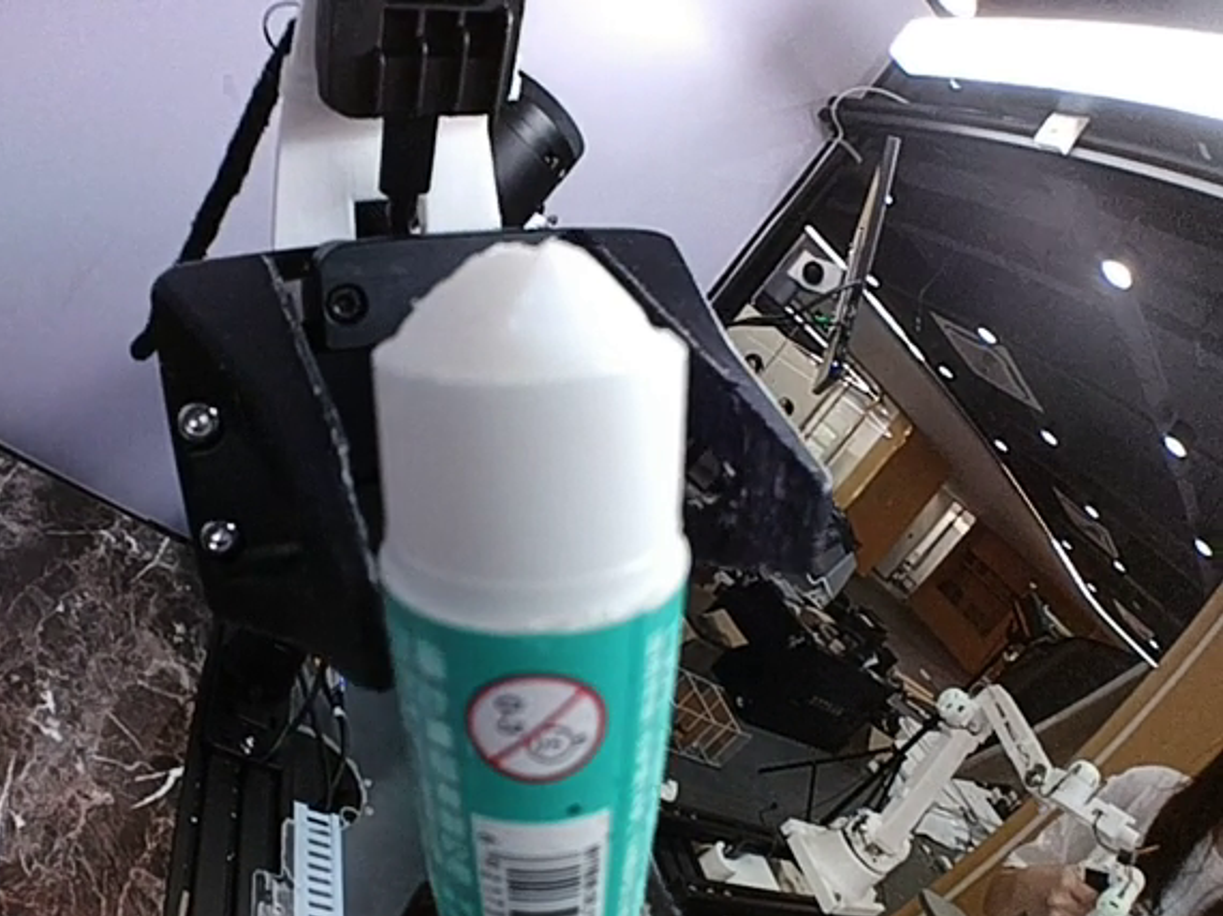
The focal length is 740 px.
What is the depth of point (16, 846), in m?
0.335
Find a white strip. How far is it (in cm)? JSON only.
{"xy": [1071, 43], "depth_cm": 31.8}
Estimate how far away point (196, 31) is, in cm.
50.3
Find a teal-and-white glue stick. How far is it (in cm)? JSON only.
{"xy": [528, 387], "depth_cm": 4.2}
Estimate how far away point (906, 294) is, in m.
4.797
